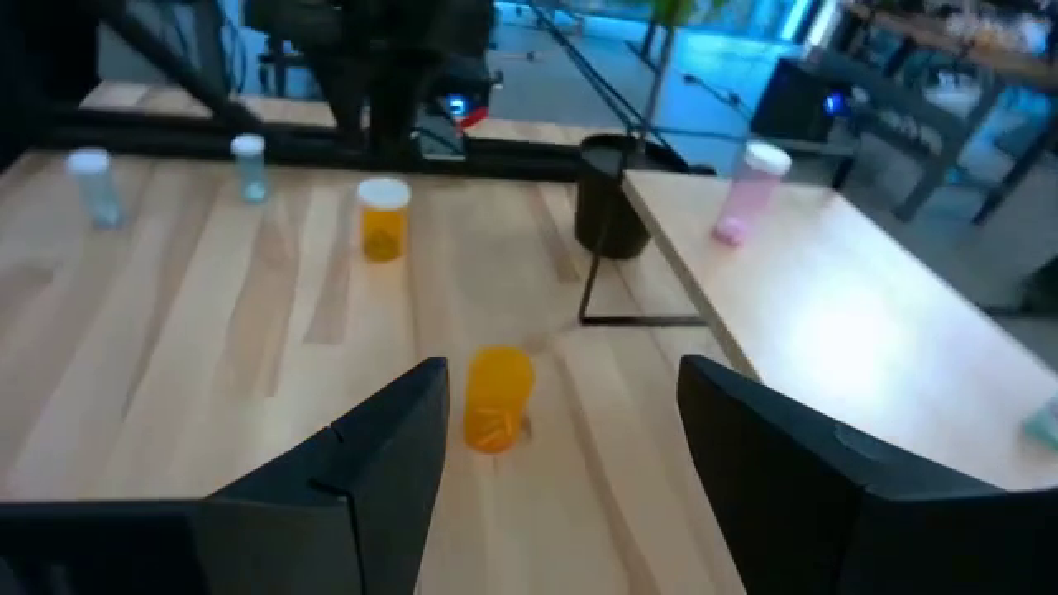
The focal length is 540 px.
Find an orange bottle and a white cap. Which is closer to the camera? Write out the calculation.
Orange bottle: at (501, 366), depth ≈ 34.6 cm
White cap: at (384, 192), depth ≈ 48.1 cm
Compare the depths: 34.6 < 48.1
Closer: orange bottle
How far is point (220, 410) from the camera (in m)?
0.355
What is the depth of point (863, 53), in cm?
335.3
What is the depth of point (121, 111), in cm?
60.1
